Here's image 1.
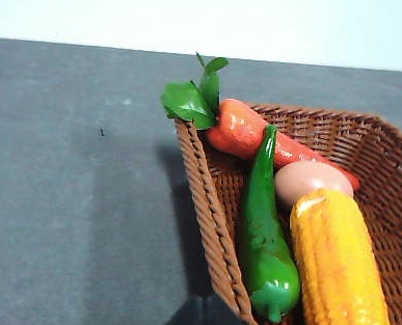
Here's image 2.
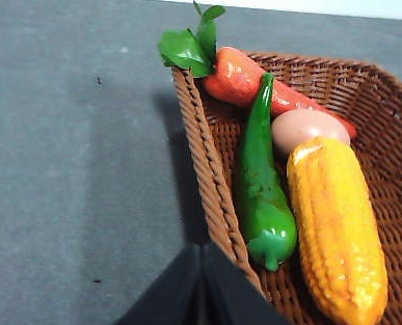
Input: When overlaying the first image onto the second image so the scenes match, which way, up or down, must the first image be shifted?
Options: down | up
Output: up
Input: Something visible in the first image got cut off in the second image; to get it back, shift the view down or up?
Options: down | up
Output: up
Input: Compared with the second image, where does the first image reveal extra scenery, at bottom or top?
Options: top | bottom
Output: top
